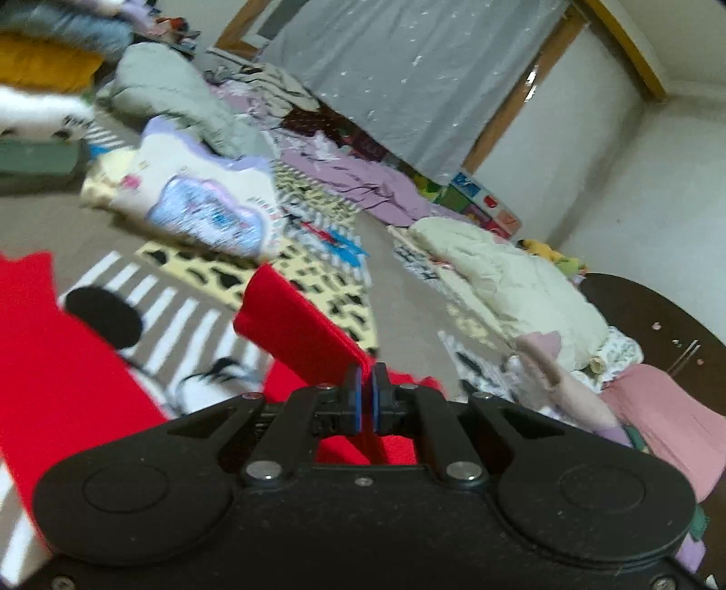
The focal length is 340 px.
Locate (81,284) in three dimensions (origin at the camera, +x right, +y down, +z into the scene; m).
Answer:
(-0.233, -0.006, 0.205)

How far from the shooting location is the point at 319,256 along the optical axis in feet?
1.914

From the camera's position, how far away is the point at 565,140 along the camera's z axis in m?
1.606

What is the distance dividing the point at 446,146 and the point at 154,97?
1353 mm

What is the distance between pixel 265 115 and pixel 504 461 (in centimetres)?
133.0

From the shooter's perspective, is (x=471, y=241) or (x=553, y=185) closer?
(x=471, y=241)

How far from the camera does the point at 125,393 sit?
162 mm

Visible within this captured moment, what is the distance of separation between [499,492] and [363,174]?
4.327 feet

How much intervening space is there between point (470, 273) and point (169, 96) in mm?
977

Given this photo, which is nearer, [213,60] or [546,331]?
[546,331]

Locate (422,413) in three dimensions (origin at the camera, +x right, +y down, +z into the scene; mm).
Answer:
(16, 33, 87)

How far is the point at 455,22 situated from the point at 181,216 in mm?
1708

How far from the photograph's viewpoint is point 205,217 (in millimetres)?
328

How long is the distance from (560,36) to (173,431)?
2.293 m

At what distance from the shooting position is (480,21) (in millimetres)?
1240

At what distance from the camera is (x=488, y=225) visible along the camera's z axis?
1.796m

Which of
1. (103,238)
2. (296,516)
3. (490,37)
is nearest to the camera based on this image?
(296,516)

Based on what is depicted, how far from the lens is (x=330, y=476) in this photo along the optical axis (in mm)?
60

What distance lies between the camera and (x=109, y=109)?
20.68 inches

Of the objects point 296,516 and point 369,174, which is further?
point 369,174

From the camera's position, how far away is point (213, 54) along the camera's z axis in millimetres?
1266

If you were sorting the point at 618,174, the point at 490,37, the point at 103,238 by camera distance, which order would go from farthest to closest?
the point at 618,174 > the point at 490,37 > the point at 103,238

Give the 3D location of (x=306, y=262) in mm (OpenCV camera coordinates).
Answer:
(-92, -46, 524)
